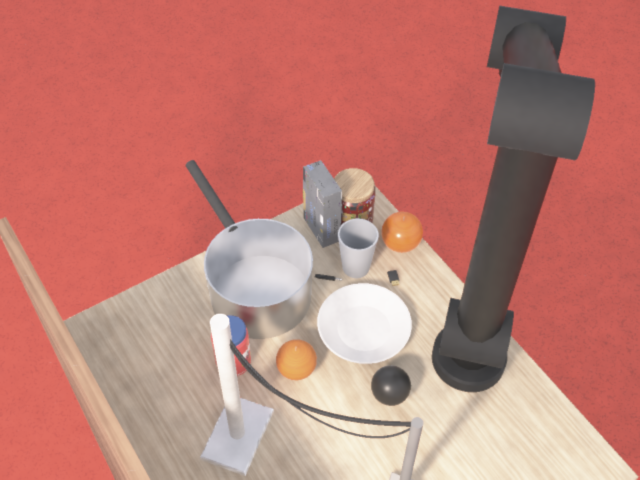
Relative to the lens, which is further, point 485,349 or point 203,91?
point 203,91

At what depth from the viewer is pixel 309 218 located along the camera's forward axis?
1.758 m

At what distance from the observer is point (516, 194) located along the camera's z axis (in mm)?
1156

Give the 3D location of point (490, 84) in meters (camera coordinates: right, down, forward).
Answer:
(0.662, -0.603, 3.357)

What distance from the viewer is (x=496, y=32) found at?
4.627 feet

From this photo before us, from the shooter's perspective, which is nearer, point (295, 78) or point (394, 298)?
point (394, 298)

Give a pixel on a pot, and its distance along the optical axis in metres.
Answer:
(256, 269), 1.713 metres

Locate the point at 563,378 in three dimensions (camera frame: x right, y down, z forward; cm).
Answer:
(72.6, 41.3, 258.0)

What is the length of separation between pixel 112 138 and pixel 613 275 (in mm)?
1816

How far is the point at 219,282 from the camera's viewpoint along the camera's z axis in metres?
1.693

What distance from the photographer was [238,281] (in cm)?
169.5

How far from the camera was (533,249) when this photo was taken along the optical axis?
2.871 metres

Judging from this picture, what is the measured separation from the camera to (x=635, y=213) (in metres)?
2.968

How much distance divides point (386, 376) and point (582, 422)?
1.174 feet

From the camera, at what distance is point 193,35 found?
138.70 inches

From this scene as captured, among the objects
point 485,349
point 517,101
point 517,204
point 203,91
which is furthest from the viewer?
point 203,91

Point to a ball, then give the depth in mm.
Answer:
[390,385], 1488 mm

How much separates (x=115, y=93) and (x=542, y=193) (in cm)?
245.6

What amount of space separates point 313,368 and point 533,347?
1.291 metres
